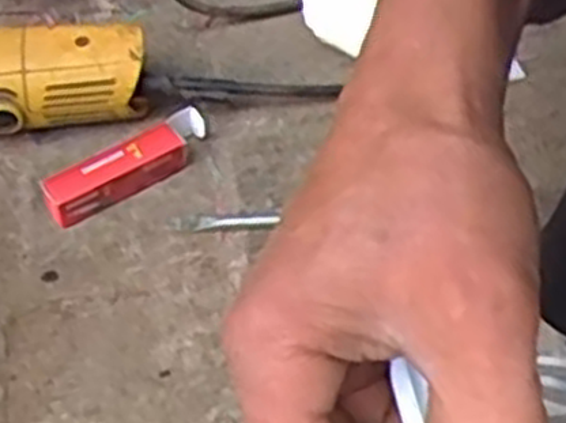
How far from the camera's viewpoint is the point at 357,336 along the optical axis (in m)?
0.248

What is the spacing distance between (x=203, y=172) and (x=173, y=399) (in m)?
0.159

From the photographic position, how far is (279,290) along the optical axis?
250mm

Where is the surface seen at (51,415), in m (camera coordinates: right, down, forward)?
(-0.120, 0.106, 0.503)

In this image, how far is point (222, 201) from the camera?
0.599 metres

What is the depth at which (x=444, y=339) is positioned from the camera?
0.232 metres

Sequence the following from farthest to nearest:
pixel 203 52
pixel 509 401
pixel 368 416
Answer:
1. pixel 203 52
2. pixel 368 416
3. pixel 509 401

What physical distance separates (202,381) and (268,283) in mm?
279

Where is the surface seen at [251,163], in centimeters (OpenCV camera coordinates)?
(-2.0, -2.9, 61.9)

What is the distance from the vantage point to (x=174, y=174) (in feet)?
1.998

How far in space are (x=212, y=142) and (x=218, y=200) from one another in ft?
0.161

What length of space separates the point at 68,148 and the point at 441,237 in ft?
1.398

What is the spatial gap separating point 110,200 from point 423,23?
1.146 feet

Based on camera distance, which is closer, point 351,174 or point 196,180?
point 351,174

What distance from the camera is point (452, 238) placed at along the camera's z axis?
239mm

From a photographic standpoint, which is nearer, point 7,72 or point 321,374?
point 321,374

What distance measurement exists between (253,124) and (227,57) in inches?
2.48

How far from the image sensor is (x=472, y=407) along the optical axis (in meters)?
0.230

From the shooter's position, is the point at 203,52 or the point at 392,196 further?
the point at 203,52

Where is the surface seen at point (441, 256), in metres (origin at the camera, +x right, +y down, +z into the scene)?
(0.037, 0.011, 0.238)

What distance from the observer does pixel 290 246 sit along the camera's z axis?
0.256 meters

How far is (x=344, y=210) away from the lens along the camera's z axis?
24.9 cm

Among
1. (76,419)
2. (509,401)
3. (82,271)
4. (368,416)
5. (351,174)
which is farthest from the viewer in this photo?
(82,271)
